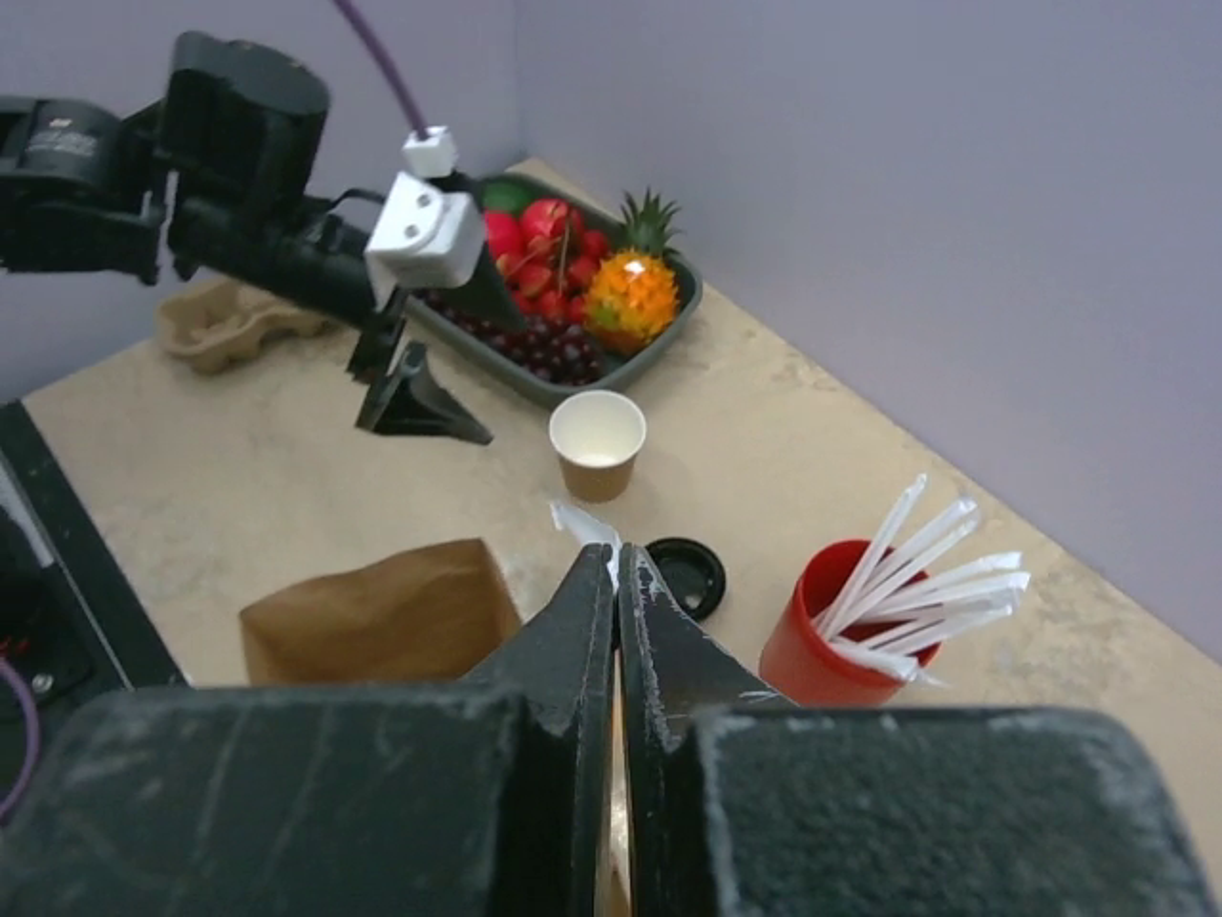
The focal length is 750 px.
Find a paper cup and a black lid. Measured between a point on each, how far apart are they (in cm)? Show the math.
Paper cup: pixel (596, 428), depth ≈ 72.0 cm
Black lid: pixel (694, 574), depth ≈ 70.3 cm
Difference across the image ≈ 16.4 cm
Depth difference = 72.0 - 70.3 = 1.7 cm
Distance = sqrt(difference across the image^2 + depth difference^2) = sqrt(16.4^2 + 1.7^2) = 16.5 cm
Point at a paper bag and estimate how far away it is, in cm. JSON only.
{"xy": [417, 616], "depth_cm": 41.0}
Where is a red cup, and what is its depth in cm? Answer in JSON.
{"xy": [799, 663], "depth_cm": 56.3}
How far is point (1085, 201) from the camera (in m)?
0.563
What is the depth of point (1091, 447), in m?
0.668
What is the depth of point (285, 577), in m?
0.692
